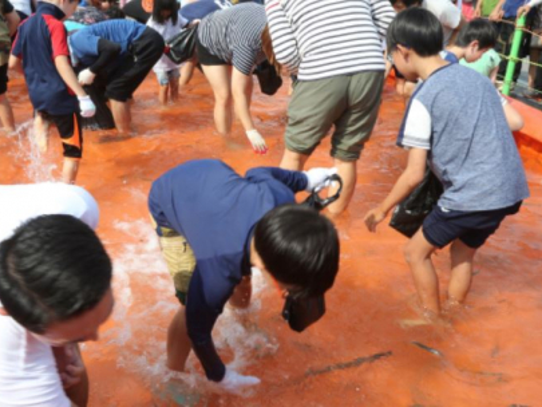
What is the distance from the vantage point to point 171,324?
8.16 ft

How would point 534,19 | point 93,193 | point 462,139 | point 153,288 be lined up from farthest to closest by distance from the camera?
point 534,19
point 93,193
point 153,288
point 462,139

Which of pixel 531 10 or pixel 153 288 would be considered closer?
pixel 153 288

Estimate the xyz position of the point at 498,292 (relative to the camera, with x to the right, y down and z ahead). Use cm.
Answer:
(131, 51, 352)

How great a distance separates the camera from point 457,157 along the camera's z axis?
8.81 ft

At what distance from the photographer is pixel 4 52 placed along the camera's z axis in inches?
190

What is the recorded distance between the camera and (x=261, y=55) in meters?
4.60

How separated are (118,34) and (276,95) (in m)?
2.56

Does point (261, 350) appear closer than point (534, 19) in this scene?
Yes

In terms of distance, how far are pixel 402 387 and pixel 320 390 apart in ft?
1.27

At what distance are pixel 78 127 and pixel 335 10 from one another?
2.04 metres

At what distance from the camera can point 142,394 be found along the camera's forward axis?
2659mm

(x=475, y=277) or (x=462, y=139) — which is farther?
(x=475, y=277)

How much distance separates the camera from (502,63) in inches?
303

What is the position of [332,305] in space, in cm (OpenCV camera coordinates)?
(34, 57, 332)

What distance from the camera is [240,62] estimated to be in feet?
14.5

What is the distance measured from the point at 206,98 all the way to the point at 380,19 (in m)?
3.73

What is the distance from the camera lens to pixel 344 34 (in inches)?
131

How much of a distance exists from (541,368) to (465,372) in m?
0.38

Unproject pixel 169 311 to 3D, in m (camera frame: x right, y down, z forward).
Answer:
(-0.57, 0.61, 3.26)

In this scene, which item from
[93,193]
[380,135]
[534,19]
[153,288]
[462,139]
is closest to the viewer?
[462,139]

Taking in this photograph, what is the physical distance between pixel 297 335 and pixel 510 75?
14.7 ft

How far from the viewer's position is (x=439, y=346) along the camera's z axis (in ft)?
10.1
